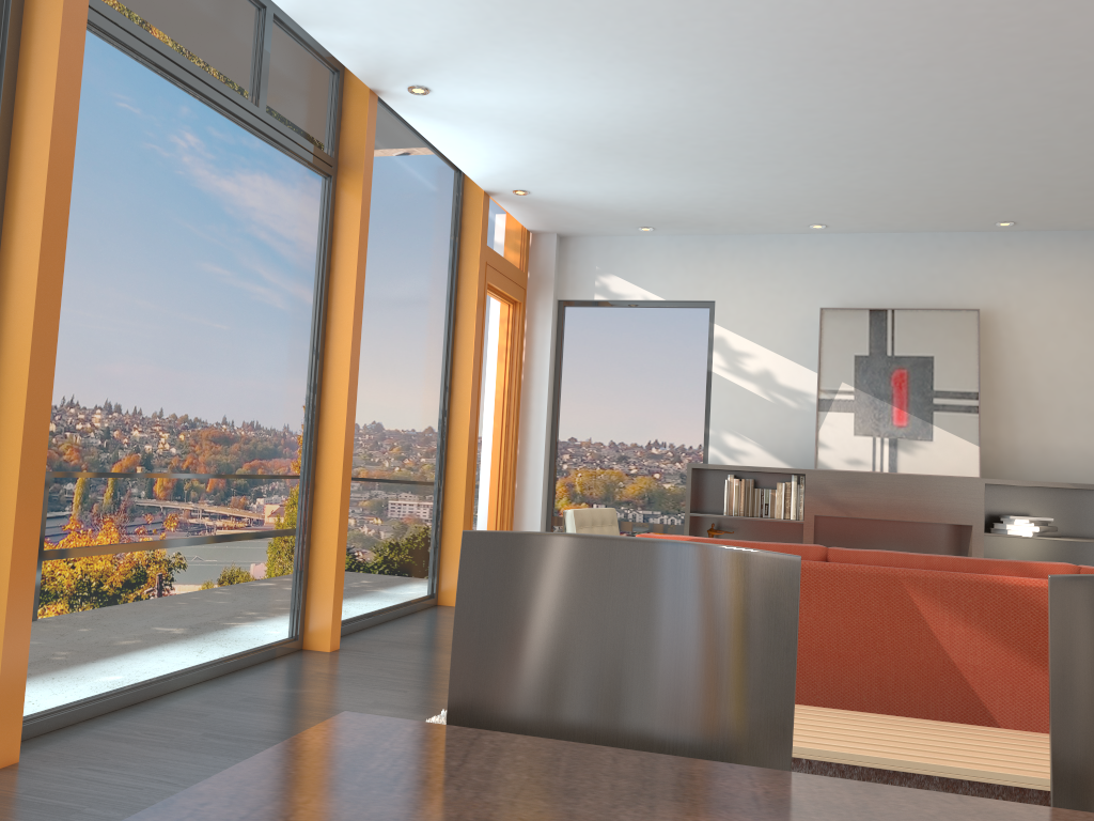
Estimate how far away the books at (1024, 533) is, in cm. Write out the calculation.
Edge pixels: (990, 531), (1055, 531)
True span ≈ 47.5 cm
Apparent span = 1055 − 990 = 65 px
Focal length ≈ 950 px
Depth = focal length × true span ÷ apparent span = 950 × 47.5 ÷ 65 = 694.2 cm
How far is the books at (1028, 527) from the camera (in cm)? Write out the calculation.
Edge pixels: (992, 526), (1056, 529)
True span ≈ 46.9 cm
Apparent span = √((1056 − 992)² + (529 − 526)²) = 64 px
Depth = focal length × true span ÷ apparent span = 950 × 46.9 ÷ 64 = 696.2 cm
